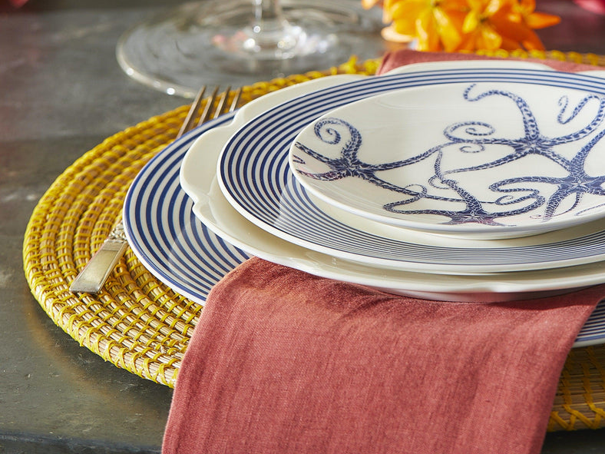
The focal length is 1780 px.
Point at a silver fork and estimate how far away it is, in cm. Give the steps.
Position in the image: (118, 233)
Endpoints: (79, 293), (229, 86)
Apparent size = √((229 - 79)² + (293 - 86)²) = 256 px
Actual size ≈ 10.3 cm
Depth = focal length × actual size / apparent size = 1780 × 10.3 / 256 = 71.6 cm
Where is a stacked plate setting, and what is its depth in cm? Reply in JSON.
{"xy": [494, 193], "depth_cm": 68.5}
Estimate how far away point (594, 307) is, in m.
0.639
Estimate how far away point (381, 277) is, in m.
0.637
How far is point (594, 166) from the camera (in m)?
0.697
